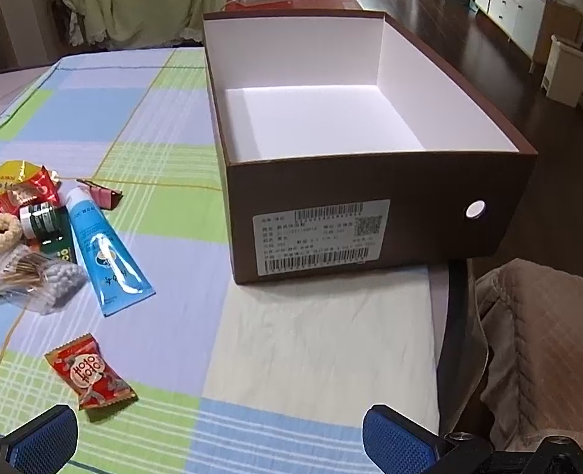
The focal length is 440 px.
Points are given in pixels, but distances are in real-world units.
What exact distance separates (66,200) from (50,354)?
166 millimetres

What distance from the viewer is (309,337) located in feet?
1.084

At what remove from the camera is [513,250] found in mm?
1508

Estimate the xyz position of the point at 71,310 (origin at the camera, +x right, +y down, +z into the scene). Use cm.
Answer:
(-17.9, 5.7, 33.5)

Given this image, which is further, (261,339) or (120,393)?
(261,339)

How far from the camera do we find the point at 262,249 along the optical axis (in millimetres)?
335

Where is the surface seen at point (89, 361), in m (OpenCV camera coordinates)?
(-0.140, 0.086, 0.283)

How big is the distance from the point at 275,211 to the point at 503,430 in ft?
2.431

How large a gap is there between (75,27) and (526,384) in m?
2.449

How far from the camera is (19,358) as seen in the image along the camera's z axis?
0.298 m

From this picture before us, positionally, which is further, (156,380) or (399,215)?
(399,215)

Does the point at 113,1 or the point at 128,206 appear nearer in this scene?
the point at 128,206

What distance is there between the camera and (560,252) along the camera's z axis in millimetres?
1527

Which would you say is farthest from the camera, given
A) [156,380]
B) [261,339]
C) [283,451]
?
[261,339]

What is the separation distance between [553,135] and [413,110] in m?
2.140

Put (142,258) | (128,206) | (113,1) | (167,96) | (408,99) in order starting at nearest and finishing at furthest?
(142,258) → (128,206) → (408,99) → (167,96) → (113,1)

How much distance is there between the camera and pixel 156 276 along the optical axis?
14.34 inches

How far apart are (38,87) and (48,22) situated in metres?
1.838

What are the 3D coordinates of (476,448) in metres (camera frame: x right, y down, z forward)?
(0.041, 0.042, 0.082)

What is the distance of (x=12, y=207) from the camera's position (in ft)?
1.258

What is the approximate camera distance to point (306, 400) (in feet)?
0.965

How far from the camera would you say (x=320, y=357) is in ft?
1.045

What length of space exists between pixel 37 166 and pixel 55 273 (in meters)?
0.172
